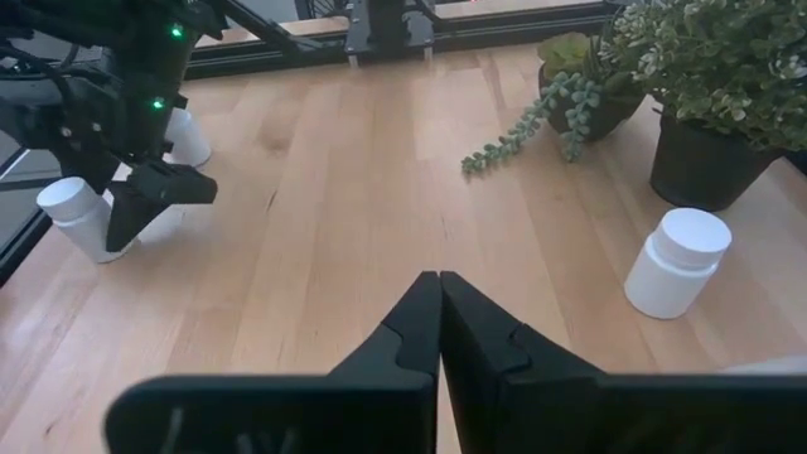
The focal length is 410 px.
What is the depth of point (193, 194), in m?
0.324
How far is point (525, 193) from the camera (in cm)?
37.3
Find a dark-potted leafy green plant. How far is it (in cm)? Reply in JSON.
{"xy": [589, 98], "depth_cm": 35.5}
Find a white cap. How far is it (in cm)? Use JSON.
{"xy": [694, 235], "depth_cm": 23.6}
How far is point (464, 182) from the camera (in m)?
0.391
